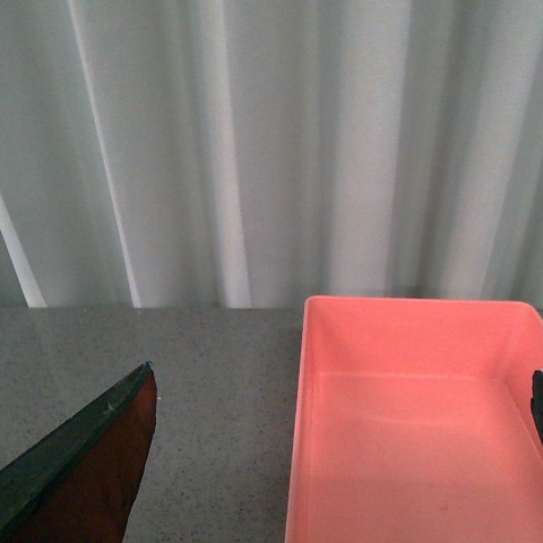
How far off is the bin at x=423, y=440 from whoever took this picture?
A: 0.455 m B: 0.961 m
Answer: A: 0.455 m
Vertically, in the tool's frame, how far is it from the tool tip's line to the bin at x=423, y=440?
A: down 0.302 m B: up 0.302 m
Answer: A: down 0.302 m
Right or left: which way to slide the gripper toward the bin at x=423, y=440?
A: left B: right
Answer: B: right
